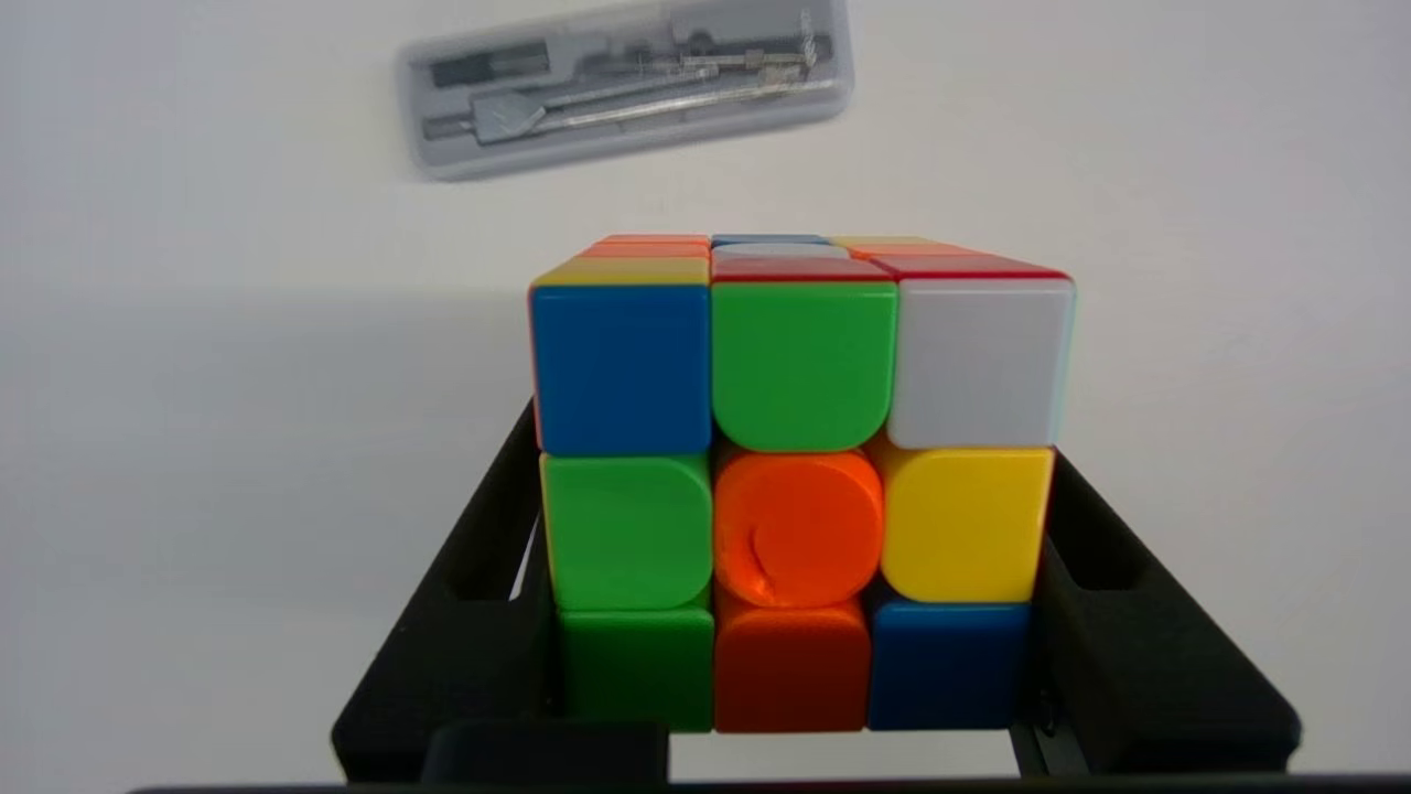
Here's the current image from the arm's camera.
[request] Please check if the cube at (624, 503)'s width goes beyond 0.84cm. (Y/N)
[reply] Y.
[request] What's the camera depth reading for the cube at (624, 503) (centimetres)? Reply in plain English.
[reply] Measured from the camera, the cube at (624, 503) is 7.9cm away.
